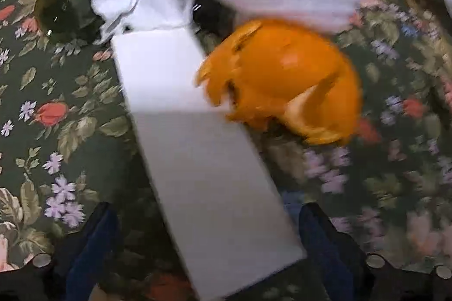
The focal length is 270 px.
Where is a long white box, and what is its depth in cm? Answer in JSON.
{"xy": [203, 160], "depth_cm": 11.9}
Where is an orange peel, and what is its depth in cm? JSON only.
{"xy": [288, 78], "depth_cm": 11.2}
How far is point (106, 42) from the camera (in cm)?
16.6
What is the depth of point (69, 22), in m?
0.139
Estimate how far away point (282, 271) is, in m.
0.110
